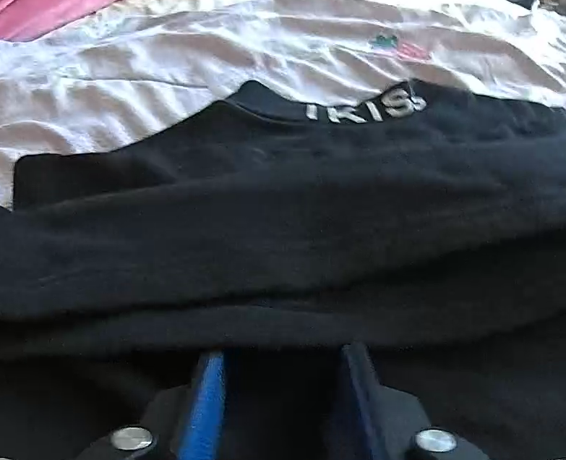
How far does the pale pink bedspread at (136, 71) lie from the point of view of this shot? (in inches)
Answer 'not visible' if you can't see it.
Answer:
13.3 inches or so.
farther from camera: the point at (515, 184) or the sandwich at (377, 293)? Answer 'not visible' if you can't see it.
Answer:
not visible
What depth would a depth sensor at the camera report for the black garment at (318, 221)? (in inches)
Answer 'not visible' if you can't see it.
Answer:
It's 5.6 inches away.
